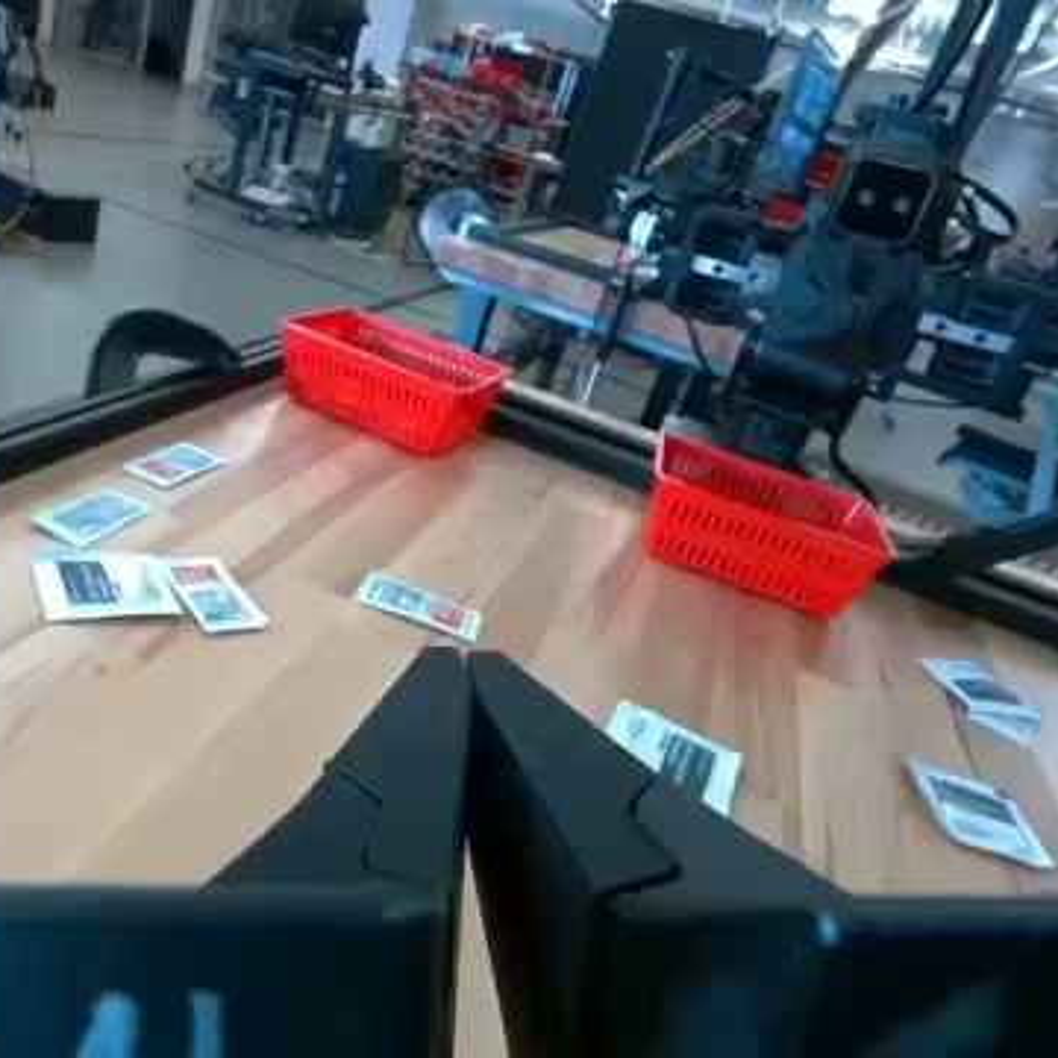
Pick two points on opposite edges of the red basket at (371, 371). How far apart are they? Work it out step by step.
Actual span: about 15.6 cm
Edge pixels: (283, 336), (484, 418)
Span in the image = sqrt((484 - 283)^2 + (418 - 336)^2) = 217 px
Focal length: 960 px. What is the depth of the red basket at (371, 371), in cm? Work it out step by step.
Depth = focal length * actual span / span in the image = 960 * 15.6 / 217 = 69.0 cm
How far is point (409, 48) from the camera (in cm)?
371.6
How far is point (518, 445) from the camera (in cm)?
73.8
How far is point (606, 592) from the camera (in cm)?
54.3
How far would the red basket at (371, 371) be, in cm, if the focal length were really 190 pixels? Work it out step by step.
Depth = focal length * actual span / span in the image = 190 * 15.6 / 217 = 13.7 cm
